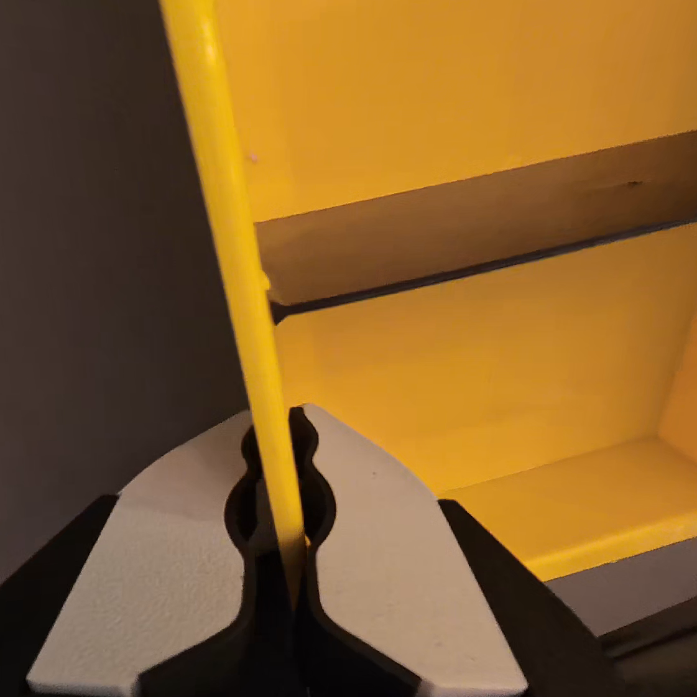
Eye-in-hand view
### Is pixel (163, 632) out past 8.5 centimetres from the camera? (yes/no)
No

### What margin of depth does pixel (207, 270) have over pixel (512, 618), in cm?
9.4

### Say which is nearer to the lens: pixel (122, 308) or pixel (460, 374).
pixel (122, 308)

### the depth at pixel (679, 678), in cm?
34.8

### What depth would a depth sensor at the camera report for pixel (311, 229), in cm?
15.2

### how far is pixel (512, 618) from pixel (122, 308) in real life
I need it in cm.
14.0

